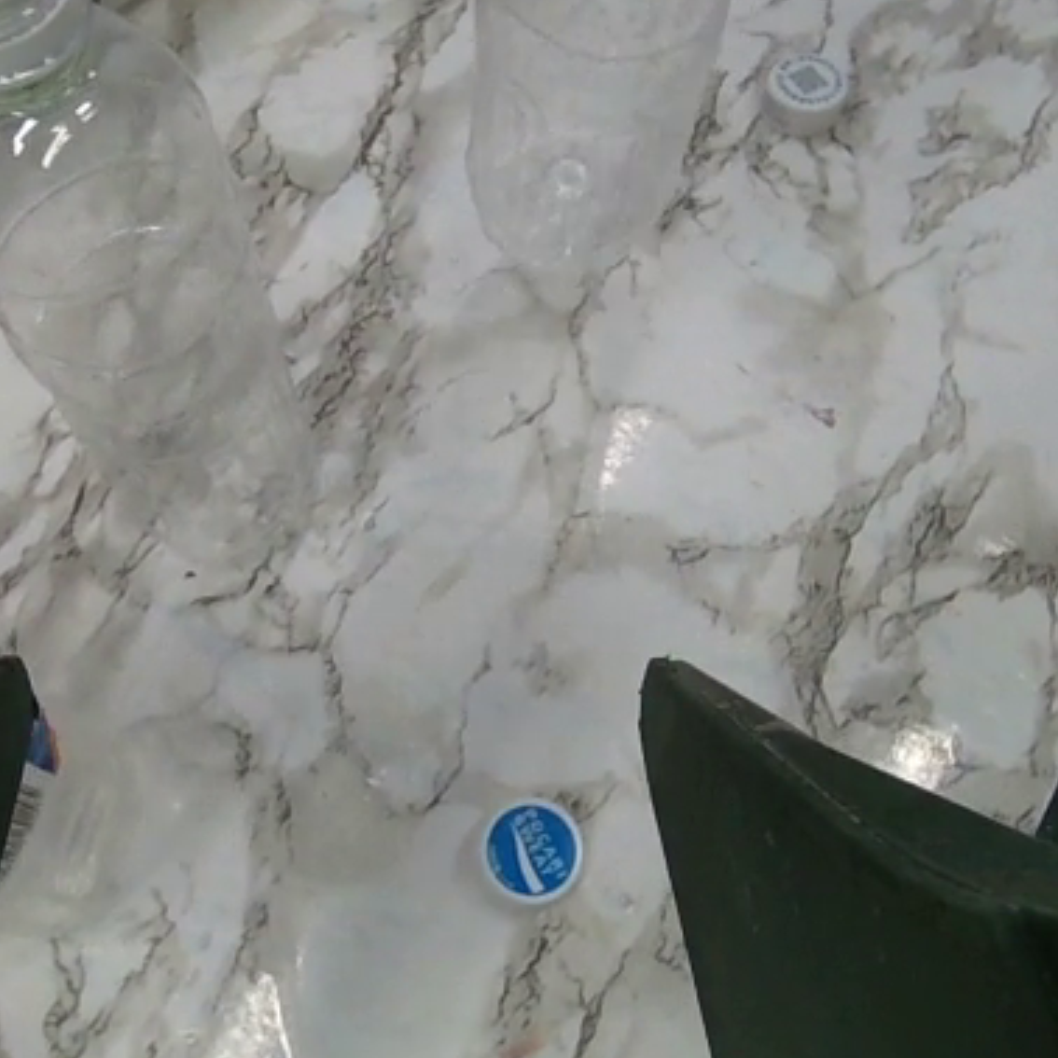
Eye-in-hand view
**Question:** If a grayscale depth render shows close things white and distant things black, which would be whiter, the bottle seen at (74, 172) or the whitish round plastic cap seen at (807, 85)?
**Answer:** the bottle

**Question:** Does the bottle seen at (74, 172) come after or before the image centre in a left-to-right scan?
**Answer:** before

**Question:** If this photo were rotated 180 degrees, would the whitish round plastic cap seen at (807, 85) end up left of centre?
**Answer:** yes

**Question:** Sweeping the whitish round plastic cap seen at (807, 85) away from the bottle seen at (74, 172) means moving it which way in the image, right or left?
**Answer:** right

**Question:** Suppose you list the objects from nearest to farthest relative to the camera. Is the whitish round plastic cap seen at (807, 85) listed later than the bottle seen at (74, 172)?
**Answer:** yes

